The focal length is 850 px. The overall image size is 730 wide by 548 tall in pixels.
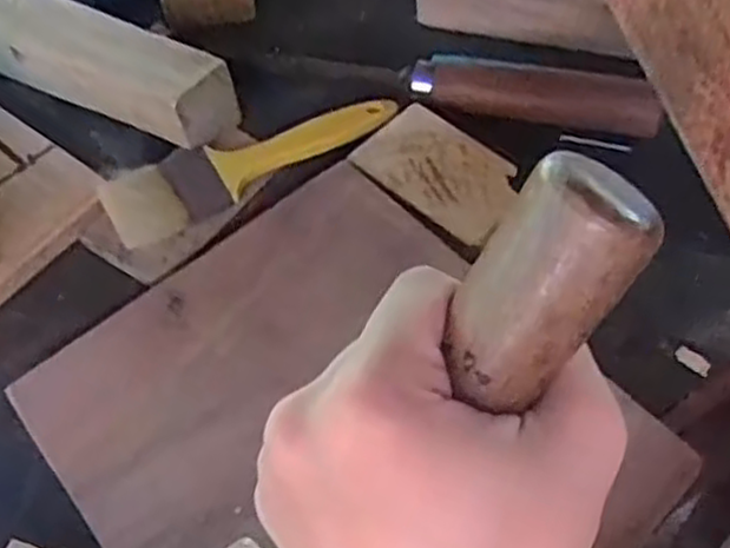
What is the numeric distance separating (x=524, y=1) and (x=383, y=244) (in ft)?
0.66

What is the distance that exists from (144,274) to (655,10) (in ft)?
0.99

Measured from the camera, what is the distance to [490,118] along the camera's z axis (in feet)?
1.72

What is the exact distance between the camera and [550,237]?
0.597 ft

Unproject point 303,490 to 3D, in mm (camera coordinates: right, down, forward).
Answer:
(-15, 52, 198)

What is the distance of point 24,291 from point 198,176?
114mm

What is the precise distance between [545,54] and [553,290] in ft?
1.31

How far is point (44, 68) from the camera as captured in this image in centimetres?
53.8

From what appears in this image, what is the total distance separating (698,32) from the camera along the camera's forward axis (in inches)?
10.71

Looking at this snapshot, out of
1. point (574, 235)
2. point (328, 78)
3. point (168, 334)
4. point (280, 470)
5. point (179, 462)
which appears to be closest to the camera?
point (574, 235)

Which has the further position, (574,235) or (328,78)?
(328,78)

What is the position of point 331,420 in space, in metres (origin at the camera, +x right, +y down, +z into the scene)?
(-0.007, 0.033, 0.189)

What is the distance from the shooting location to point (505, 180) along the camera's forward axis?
1.570ft

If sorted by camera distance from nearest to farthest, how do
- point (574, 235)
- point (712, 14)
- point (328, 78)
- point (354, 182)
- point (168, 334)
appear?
1. point (574, 235)
2. point (712, 14)
3. point (168, 334)
4. point (354, 182)
5. point (328, 78)

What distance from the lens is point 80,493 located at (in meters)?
0.38

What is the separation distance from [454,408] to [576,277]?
0.134 feet

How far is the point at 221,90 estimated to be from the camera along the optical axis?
507 millimetres

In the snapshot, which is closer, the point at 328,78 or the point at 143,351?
the point at 143,351

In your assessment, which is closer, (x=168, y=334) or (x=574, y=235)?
(x=574, y=235)

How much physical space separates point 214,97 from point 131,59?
0.161ft

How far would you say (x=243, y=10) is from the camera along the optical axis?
0.57 metres

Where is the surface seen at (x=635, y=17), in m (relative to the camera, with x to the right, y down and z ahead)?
(0.087, -0.082, 0.280)

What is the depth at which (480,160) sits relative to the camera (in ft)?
1.59
